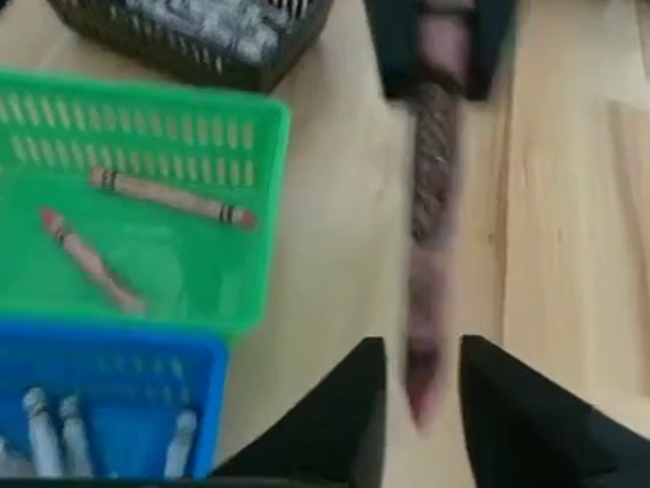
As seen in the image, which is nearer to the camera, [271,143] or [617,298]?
[271,143]

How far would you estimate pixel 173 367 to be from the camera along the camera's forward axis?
0.218 m

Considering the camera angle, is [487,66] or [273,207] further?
[273,207]

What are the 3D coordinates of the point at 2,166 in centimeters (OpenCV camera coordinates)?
(-15.7, -3.8, 29.6)

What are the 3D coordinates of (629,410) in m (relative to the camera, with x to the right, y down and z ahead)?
(0.144, 0.079, 0.258)

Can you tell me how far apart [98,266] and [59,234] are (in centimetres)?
2.7

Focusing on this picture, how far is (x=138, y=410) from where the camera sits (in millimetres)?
243

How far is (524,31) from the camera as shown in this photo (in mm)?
399

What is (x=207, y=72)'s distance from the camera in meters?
0.316

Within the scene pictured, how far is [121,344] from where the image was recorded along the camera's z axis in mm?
209

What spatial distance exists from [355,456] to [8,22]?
388 mm

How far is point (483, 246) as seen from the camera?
0.301 metres

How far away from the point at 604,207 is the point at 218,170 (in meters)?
0.217

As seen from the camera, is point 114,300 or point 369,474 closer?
point 369,474

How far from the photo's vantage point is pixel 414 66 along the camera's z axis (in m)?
0.085

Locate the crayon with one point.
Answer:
(428, 202)

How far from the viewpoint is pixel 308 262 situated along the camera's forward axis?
0.950 ft

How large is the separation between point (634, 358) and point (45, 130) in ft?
1.008
